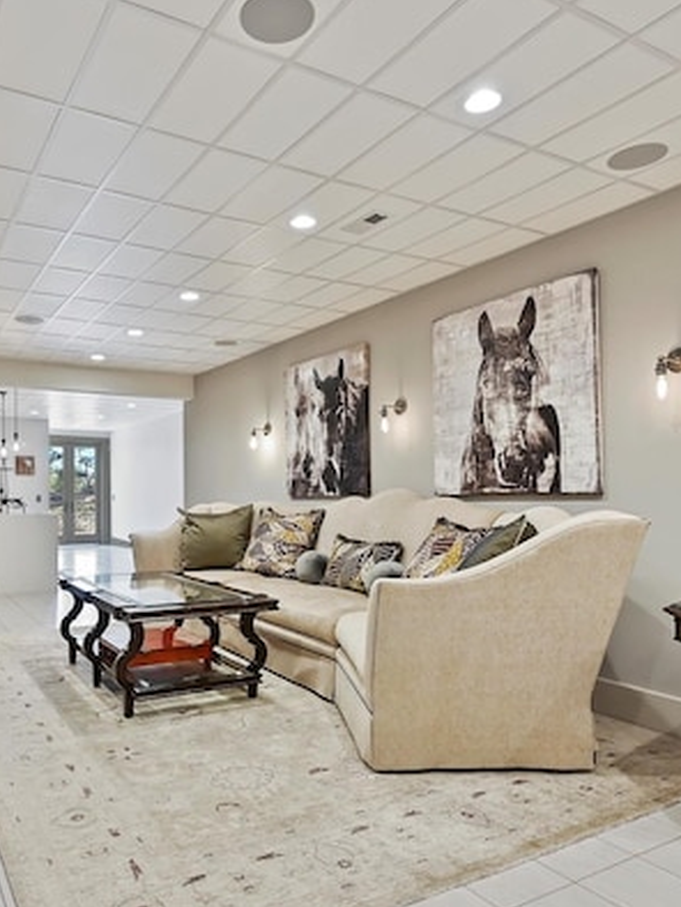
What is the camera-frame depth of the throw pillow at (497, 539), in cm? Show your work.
Edges: (458, 568), (536, 527)
Physical span across the line of sight ≈ 40.7 cm
Apparent span = √((536 − 458)² + (568 − 527)²) = 88 px
Focal length ≈ 660 px
Depth = focal length × physical span ÷ apparent span = 660 × 40.7 ÷ 88 = 305.3 cm
